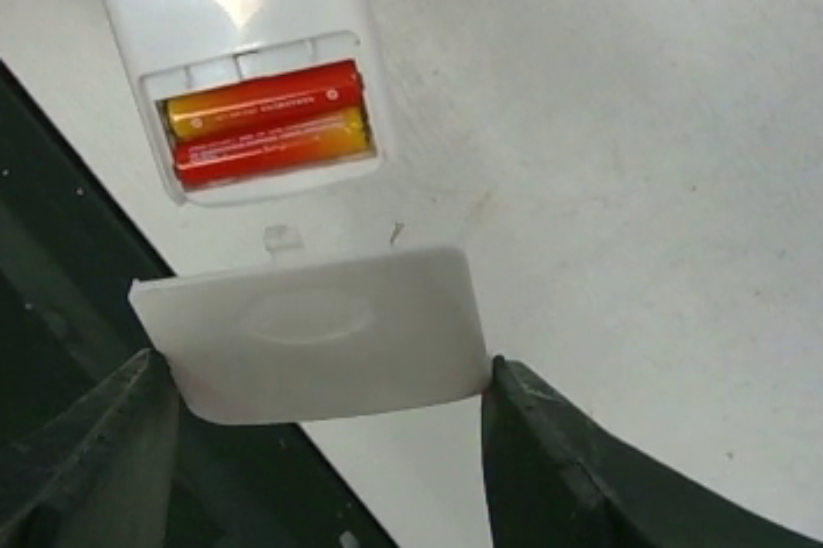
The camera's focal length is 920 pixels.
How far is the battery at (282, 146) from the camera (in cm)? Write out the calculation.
Physical span ≈ 4.4 cm
Opposite edges: (175, 168), (366, 129)
Span in pixels = √((366 − 175)² + (168 − 129)²) = 195 px
Distance = focal length × physical span / span in pixels = 920 × 4.4 / 195 = 20.8 cm
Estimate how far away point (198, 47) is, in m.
0.192
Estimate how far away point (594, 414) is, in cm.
38.3
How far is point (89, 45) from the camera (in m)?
0.369
